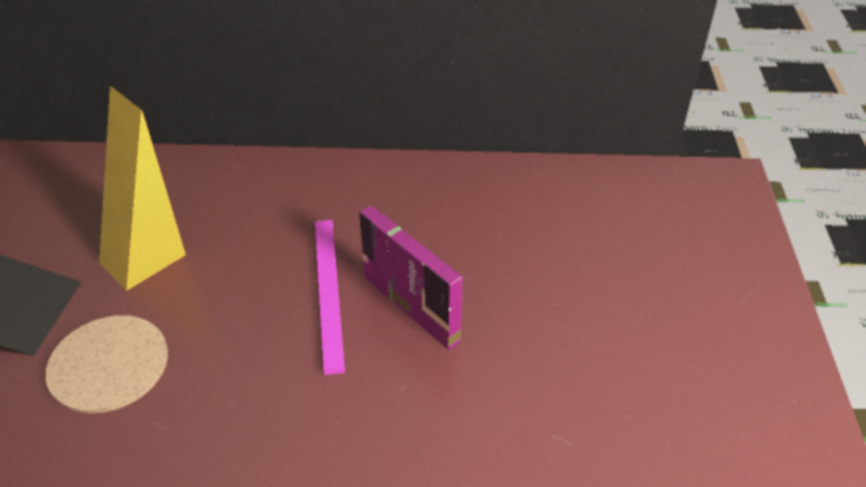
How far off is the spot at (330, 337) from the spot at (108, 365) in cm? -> 17.8 centimeters
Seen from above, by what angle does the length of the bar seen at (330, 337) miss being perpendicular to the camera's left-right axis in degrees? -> 8°
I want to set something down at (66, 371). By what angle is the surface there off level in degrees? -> 0°
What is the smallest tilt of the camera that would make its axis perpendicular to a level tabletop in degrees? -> 45°
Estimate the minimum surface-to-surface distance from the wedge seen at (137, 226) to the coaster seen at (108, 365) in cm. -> 3.2 centimeters
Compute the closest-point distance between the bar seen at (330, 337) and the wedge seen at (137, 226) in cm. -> 11.9 centimeters
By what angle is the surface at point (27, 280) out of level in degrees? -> 17°
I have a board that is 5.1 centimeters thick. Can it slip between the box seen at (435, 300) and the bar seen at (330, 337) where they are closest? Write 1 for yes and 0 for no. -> 0
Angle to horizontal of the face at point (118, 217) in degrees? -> 69°
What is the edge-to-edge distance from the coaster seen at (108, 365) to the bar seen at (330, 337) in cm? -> 12.6 centimeters
